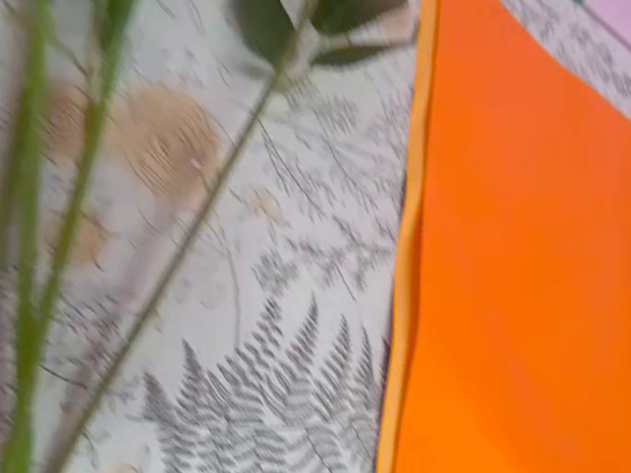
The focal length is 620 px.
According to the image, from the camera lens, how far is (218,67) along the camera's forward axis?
267 millimetres

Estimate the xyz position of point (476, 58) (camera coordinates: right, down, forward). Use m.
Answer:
(0.094, -0.096, 0.396)

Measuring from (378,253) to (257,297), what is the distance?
0.076 m

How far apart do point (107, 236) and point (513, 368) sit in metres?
0.231

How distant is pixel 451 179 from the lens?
348 mm

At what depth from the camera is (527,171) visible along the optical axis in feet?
1.317

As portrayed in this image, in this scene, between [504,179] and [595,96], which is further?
[595,96]

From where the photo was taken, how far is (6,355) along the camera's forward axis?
18.0 centimetres

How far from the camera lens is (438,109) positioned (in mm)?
358

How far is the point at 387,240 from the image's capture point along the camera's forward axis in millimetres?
305

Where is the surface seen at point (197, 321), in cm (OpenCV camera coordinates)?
(-4.5, 3.1, 22.5)

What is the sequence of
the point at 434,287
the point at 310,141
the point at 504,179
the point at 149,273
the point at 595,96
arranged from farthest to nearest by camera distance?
the point at 595,96 → the point at 504,179 → the point at 434,287 → the point at 310,141 → the point at 149,273

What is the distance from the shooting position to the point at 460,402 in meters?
0.305

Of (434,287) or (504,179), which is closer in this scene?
(434,287)

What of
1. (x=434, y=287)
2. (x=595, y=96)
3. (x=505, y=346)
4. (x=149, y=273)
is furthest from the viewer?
(x=595, y=96)

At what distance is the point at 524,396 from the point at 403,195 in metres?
0.125

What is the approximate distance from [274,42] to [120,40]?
3.67 inches

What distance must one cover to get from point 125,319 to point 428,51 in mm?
239

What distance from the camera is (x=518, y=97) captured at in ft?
1.367

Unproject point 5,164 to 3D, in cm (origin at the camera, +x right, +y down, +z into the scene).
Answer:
(-10.0, -2.1, 19.7)

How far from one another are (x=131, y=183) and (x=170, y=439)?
87 mm

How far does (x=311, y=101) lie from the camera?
0.976 ft
